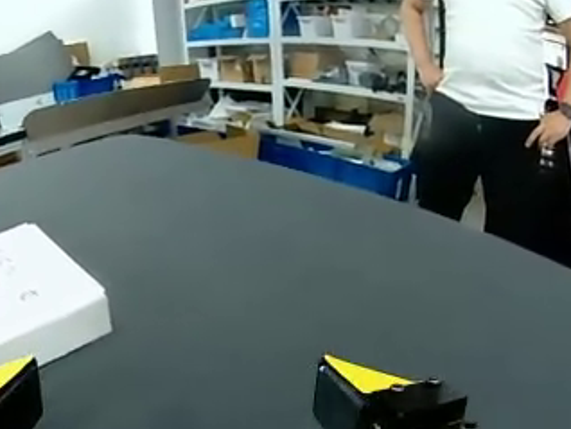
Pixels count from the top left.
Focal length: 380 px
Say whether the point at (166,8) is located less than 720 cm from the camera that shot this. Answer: yes
